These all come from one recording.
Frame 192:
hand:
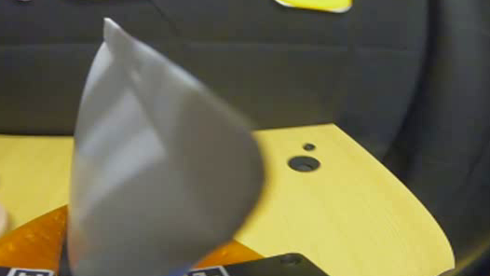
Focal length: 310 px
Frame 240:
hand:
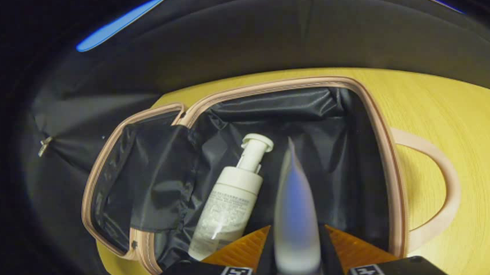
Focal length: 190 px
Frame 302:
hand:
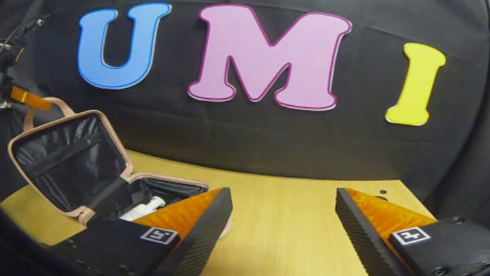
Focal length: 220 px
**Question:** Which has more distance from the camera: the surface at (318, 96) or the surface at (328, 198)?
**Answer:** the surface at (328, 198)

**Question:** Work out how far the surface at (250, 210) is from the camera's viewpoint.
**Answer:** roughly 537 millimetres

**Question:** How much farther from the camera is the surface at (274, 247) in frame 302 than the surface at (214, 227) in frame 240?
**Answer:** 257 millimetres

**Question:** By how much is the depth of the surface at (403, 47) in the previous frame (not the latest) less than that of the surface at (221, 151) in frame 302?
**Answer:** 416 millimetres

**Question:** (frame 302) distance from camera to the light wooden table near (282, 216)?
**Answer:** roughly 519 millimetres

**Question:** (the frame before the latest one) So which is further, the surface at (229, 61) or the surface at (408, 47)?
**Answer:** the surface at (229, 61)

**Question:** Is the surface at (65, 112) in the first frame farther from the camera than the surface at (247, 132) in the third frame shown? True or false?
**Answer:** false

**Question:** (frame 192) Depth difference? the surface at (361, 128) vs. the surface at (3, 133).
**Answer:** roughly 322 millimetres

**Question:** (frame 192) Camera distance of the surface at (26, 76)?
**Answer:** roughly 354 millimetres

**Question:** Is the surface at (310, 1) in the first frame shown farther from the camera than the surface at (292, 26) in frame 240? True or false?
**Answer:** true

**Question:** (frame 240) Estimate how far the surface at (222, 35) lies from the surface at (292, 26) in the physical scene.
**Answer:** roughly 145 millimetres

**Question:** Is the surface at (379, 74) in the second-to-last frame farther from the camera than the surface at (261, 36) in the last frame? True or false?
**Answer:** false

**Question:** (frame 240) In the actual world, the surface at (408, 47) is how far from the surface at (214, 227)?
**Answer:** roughly 480 millimetres

